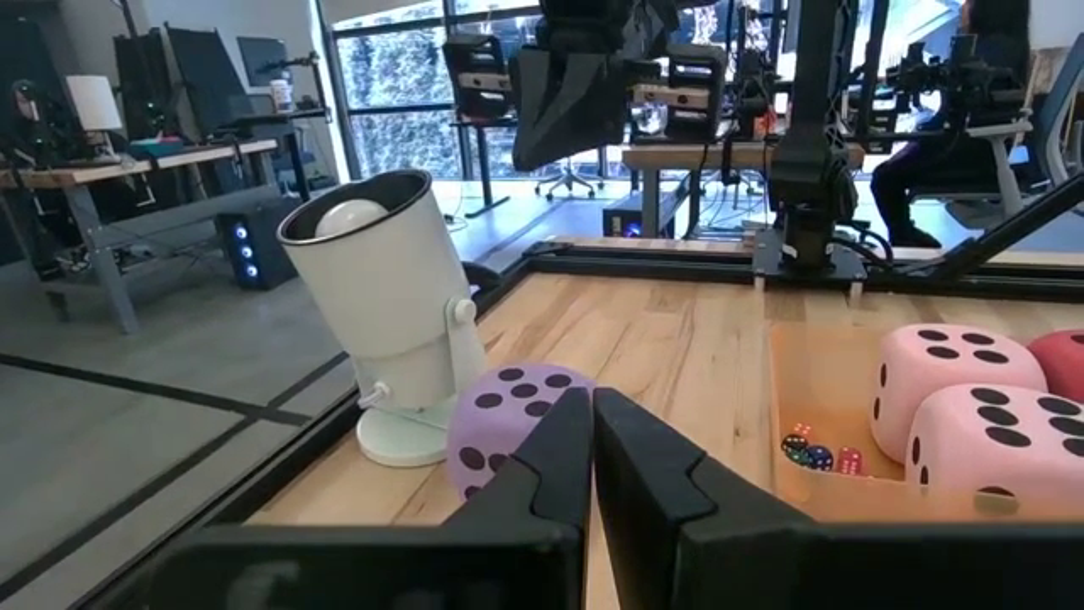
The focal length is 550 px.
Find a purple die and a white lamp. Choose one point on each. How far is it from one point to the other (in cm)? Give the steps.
Purple die: at (502, 407), depth ≈ 32.4 cm
White lamp: at (366, 239), depth ≈ 32.9 cm
Offset in the image plane ≈ 12.9 cm
Depth offset = 32.9 − 32.4 = 0.5 cm
Total distance = √(offset in the image plane² + depth offset²) = √(12.9² + 0.5²) = 12.9 cm
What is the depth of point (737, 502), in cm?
6.2
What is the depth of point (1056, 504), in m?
0.24
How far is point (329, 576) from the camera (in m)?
0.04
